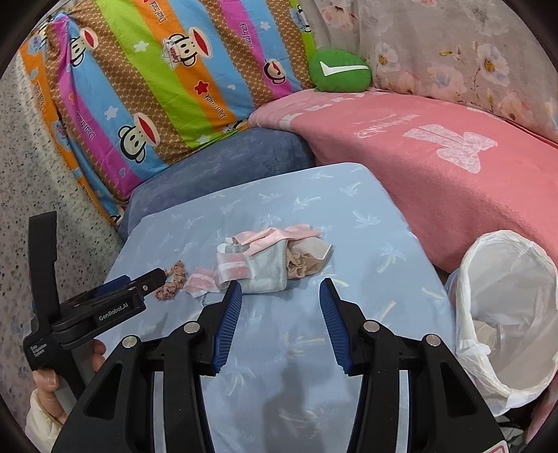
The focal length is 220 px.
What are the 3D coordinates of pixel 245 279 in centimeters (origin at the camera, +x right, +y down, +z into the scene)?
(-4.7, 6.0, 28.1)

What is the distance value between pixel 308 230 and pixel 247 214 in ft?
0.497

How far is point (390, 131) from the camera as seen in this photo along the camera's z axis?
1.476 feet

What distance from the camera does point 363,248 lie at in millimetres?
287

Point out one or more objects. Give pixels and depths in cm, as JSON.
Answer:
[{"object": "striped monkey-print pillow", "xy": [157, 80], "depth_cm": 61.2}, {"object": "folded pink fleece blanket", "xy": [436, 167], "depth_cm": 31.8}]

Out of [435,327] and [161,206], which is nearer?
[435,327]

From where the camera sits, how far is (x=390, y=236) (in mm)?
287

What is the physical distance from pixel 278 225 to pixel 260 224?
3.4 centimetres

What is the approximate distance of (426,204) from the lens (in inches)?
14.53

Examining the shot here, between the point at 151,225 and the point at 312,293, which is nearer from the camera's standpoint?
the point at 312,293

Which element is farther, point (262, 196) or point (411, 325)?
point (262, 196)

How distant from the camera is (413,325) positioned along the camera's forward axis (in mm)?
187

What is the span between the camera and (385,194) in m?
0.361

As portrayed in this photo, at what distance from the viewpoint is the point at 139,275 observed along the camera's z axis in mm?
376

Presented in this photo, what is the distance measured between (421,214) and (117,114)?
1098mm

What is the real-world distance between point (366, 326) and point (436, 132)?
1.875 ft

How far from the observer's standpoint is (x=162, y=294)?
0.304 meters

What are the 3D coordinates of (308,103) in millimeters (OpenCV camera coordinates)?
(124, -591, 842)
